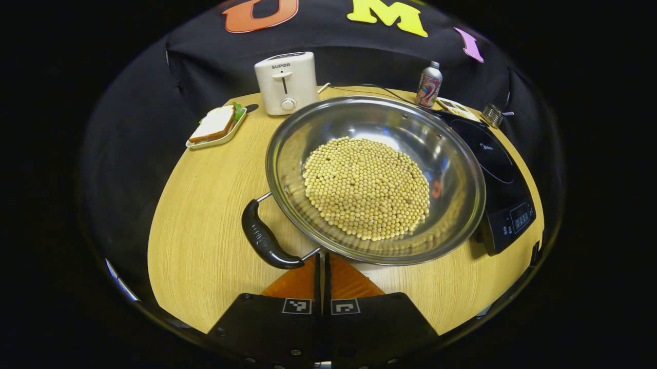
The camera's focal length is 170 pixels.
**Question:** distance from the metal bottle @ (429,84) to the steel pot @ (452,169)?
**Answer:** 31.8 cm

**Question:** How far is the metal bottle @ (429,84) from me, looking through this camera?
**Answer:** 29.4 cm

**Question:** Relative to the camera, is pixel (300,245) nearer than the white toaster @ (285,82)?
**Answer:** yes

**Question:** What's the camera's distance to pixel (428,91)?
**Answer:** 31.5 cm

**Question:** Check whether the distance from the camera to the small tray @ (220,140) is below 20 cm.
**Answer:** no

**Question:** From this vantage point, how far off is the wooden table @ (206,246)?
**Answer:** 16.6 cm

